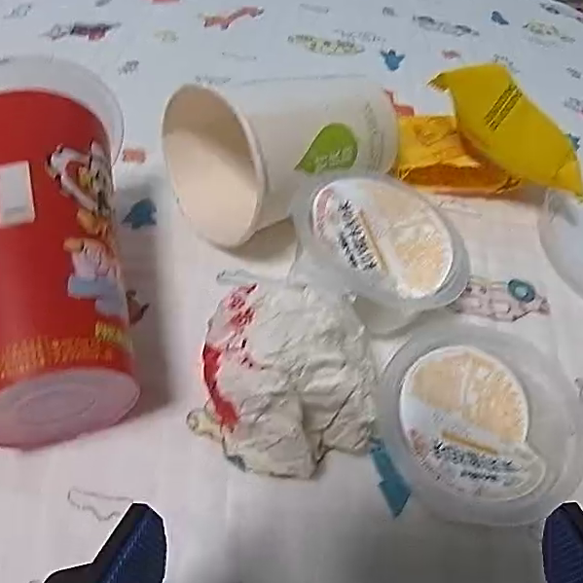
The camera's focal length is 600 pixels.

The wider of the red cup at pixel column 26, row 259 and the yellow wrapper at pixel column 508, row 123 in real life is the red cup.
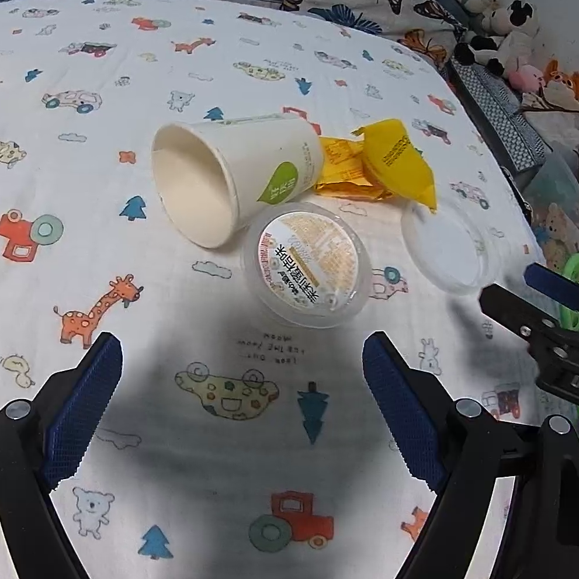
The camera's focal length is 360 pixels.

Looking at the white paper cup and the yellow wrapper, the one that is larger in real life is the white paper cup.
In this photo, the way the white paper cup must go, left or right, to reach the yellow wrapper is right.
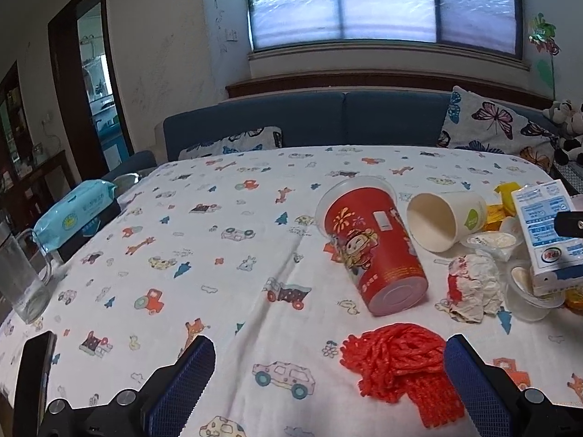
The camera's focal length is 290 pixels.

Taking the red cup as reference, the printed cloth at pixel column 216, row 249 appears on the left side in the photo.
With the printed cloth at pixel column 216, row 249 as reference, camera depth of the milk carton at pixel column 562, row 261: closer.
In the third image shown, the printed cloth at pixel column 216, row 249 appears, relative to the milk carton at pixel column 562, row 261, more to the left.
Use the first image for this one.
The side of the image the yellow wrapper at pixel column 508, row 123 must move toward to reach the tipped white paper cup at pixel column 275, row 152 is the left.
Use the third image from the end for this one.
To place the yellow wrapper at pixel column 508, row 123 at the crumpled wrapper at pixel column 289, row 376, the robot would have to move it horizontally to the left in the image.
